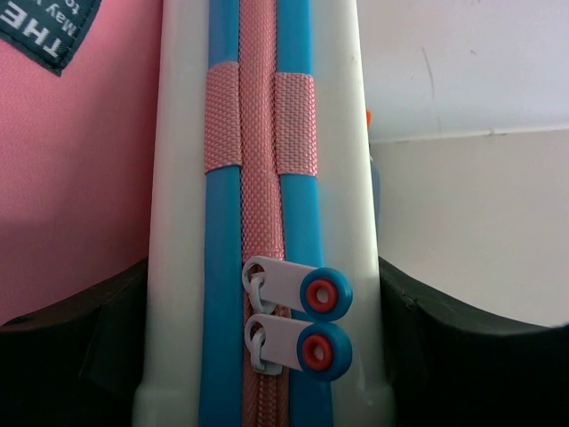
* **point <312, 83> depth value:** 0.114 m.
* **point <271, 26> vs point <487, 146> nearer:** Point <271, 26>.
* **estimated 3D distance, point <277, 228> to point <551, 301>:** 0.839 m.
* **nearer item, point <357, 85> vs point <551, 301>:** Point <357, 85>.
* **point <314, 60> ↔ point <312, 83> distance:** 0.010 m.
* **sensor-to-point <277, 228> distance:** 0.098 m.
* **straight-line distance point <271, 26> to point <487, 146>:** 0.843 m.
